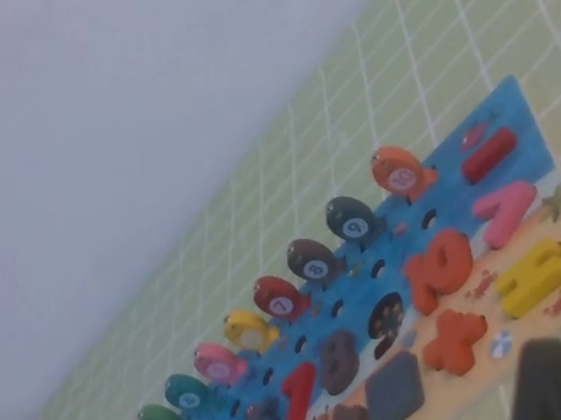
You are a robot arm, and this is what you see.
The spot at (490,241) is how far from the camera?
43.0 centimeters, roughly.
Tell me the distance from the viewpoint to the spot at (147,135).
The camera is 83.4 centimeters from the spot at (147,135).
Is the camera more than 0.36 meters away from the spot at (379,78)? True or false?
true
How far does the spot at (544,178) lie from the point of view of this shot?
Estimated at 42.7 centimeters.
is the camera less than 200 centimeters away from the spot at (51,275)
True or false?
true
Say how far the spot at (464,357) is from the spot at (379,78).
Roughly 30.2 centimeters.
